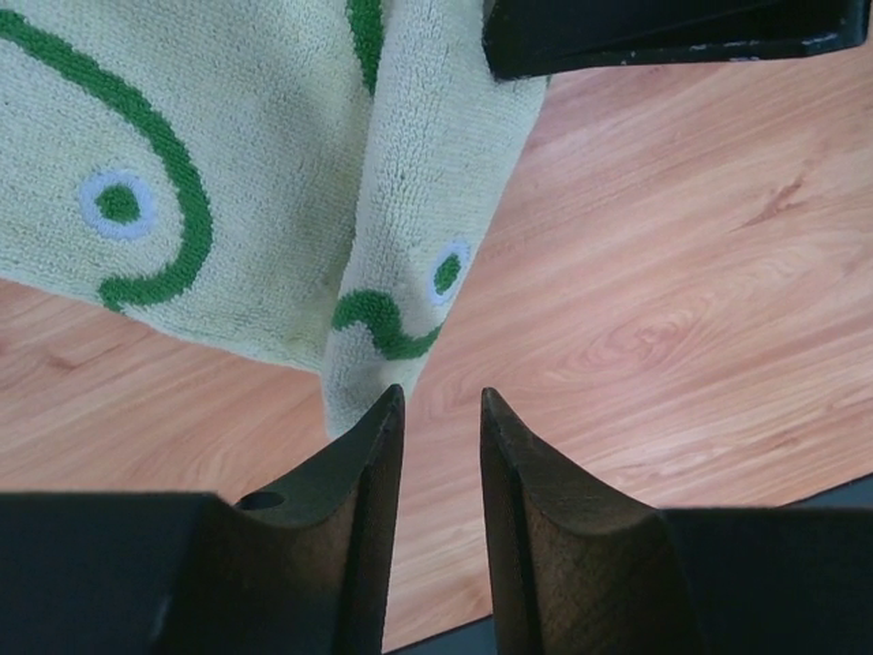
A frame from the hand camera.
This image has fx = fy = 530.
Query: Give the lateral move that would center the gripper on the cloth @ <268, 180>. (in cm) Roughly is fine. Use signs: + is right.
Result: -5
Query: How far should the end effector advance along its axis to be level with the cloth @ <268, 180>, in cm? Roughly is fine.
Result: 4
